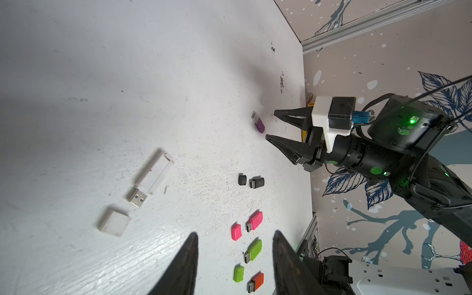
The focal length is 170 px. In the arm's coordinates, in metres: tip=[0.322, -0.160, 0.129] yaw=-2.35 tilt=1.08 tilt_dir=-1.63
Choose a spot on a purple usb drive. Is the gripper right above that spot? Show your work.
Purple usb drive: at (256, 119)
Spot straight below the gripper: (139, 211)
Offset right in the image ≈ 0.224 m
Offset up in the image ≈ 0.140 m
Image right, in the arm's axes = (cos(yaw), sin(yaw)) = (cos(-2.35), sin(-2.35)) = (-0.703, -0.711)
Image up, in the arm's axes = (-sin(yaw), cos(yaw)) = (0.711, -0.703)
Move = offset right · image right + offset up · image up = 0.224 · (-0.703, -0.711) + 0.140 · (0.711, -0.703) = (-0.058, -0.258) m
Goal = tip + move = (0.322, -0.160) + (-0.058, -0.258) = (0.264, -0.418) m
Distance to move = √((-0.058)² + (-0.258)²) = 0.264 m
Lined up (within 0.02 m)? 0.264 ≥ 0.02, so no
